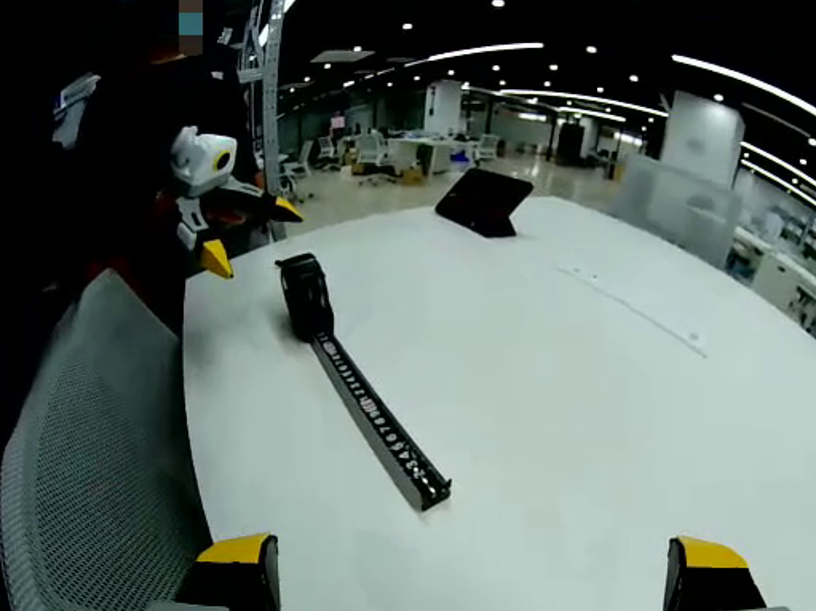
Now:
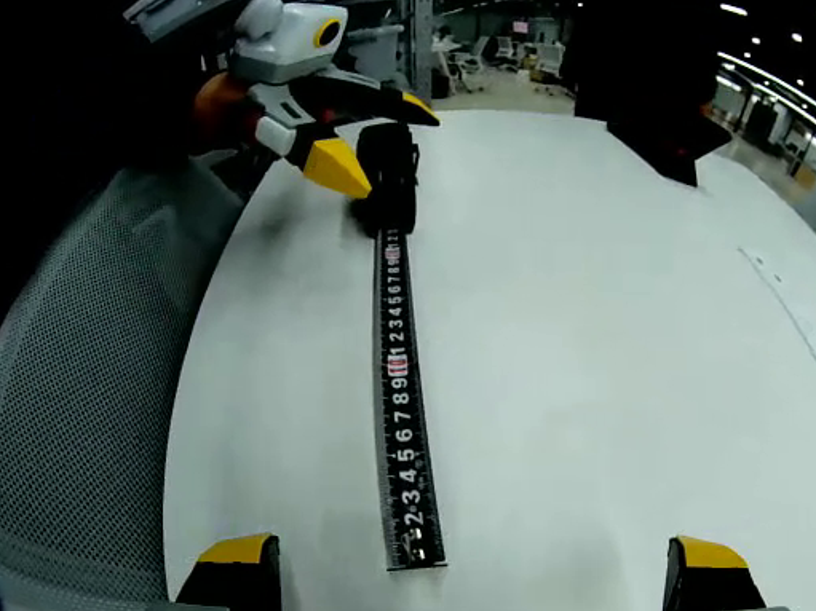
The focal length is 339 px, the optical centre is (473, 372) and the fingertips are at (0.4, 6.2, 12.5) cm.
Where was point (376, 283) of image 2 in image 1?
[327, 368]
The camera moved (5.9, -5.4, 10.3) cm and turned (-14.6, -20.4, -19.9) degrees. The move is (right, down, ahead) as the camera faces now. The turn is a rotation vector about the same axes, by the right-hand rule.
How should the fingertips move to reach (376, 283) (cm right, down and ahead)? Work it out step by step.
Match in image 1: (327, 368)
Lens distortion: too large to triangulate
Depth ~ 21.4 cm
Right of the camera ~ -6.5 cm
Down from the camera ~ -6.0 cm
Offset = (right, down, depth) - fingertips = (-6.5, -6.0, 21.4) - (0.4, 6.2, 12.5) = (-6.9, -12.2, 8.9) cm
Would the fingertips close on that exact spot? no
